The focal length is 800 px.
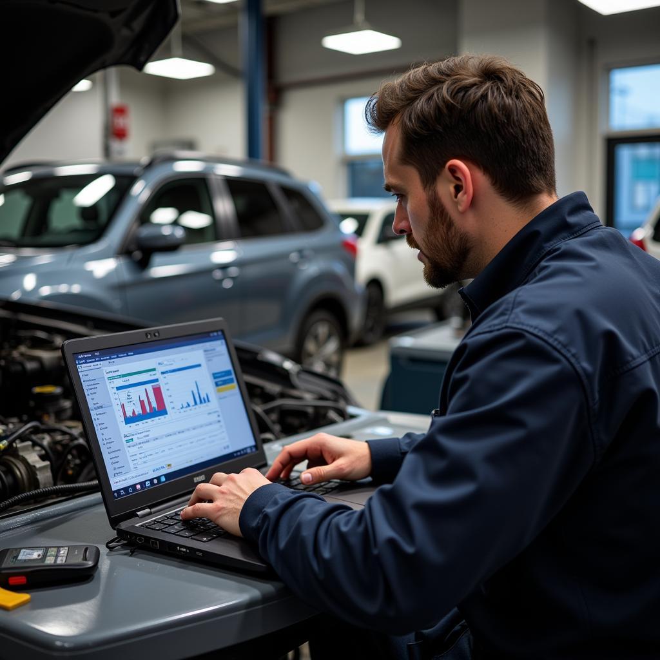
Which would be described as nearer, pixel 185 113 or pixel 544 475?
pixel 544 475

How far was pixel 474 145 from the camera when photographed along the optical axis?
44.9 inches

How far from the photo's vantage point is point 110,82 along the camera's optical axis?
34.3 feet

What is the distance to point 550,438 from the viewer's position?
3.05 feet

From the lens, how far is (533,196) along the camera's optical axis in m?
1.17

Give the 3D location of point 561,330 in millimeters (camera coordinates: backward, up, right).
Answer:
(-955, 0, 276)

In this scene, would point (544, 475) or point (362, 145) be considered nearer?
point (544, 475)

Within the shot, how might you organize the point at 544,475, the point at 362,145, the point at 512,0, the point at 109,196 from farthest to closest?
the point at 362,145, the point at 512,0, the point at 109,196, the point at 544,475

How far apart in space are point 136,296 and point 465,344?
10.7 feet

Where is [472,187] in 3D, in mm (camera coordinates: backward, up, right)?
(-1148, 205, 204)

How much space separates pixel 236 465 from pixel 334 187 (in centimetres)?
1121

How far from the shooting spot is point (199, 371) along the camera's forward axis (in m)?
1.53

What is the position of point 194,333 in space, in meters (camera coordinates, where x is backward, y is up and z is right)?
(-1.57, -0.01, -0.26)

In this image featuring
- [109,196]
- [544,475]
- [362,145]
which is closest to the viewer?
[544,475]

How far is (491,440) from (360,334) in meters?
6.88

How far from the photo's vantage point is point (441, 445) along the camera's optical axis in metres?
0.96

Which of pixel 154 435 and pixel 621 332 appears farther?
pixel 154 435

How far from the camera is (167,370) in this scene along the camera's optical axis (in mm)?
1474

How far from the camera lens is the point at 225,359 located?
1603 mm

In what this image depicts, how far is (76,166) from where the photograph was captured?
4.49m

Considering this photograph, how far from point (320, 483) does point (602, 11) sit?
321 inches

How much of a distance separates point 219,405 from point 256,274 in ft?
11.0

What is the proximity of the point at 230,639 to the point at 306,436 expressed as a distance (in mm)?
793
